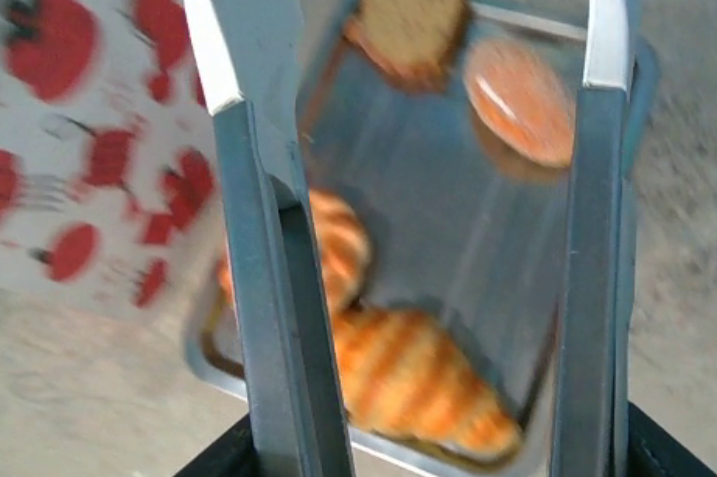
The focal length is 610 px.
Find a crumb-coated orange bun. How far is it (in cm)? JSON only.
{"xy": [518, 95], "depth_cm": 41.4}
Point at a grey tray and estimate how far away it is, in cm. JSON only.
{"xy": [462, 219], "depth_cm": 44.4}
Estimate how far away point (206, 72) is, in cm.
9.8
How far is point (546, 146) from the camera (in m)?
0.419
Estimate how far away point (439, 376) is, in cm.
37.1
